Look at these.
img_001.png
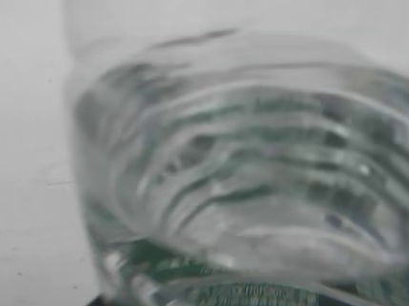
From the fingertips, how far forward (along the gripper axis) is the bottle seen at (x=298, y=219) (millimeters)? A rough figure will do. 73
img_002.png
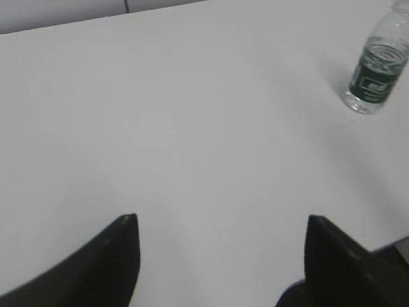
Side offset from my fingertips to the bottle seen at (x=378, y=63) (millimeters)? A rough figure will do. right 216
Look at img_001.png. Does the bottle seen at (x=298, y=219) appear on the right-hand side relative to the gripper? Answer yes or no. yes
